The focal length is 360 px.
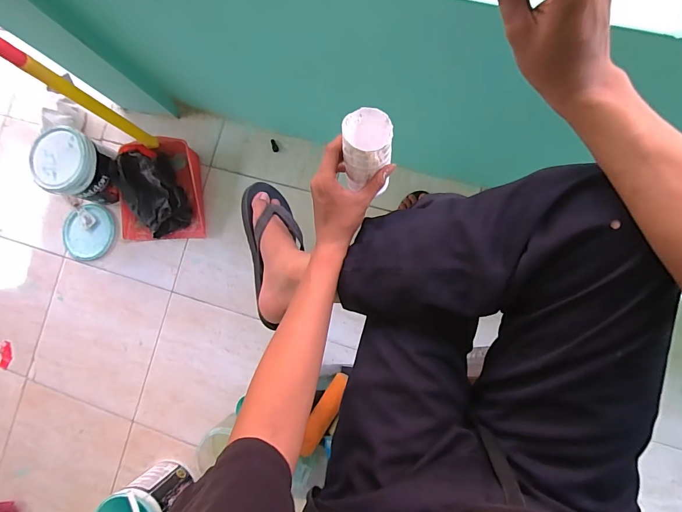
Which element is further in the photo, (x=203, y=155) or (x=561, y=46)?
(x=203, y=155)

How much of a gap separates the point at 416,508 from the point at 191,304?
35.99 inches

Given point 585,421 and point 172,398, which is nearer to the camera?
point 585,421

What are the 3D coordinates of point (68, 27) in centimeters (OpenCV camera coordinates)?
(-58.4, -49.0, 77.8)

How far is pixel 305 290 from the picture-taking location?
17.82 inches

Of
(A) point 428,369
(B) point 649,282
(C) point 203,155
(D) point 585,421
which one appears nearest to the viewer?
(B) point 649,282

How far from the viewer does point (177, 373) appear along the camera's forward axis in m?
1.074

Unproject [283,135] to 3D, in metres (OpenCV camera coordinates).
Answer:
(-0.178, -0.371, 1.113)

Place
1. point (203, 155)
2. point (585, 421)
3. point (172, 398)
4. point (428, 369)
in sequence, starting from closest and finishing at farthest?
point (585, 421) < point (428, 369) < point (172, 398) < point (203, 155)

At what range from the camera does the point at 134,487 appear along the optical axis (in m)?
0.864

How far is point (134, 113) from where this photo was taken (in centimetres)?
115.3

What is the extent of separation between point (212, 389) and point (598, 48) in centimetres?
112.9

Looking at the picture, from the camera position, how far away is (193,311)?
3.593 ft

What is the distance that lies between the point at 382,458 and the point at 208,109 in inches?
42.98

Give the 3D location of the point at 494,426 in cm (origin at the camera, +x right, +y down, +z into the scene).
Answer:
(17.2, 19.1, 40.5)

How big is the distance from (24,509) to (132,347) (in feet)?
1.827

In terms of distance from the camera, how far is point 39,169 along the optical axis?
97.1 cm

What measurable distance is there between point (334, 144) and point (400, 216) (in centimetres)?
12.4

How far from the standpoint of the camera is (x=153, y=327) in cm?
108.3

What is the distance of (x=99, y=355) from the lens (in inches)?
43.21

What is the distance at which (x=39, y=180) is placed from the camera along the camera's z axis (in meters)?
0.959

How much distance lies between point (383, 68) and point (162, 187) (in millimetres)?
681

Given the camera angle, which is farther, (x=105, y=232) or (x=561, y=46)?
(x=105, y=232)
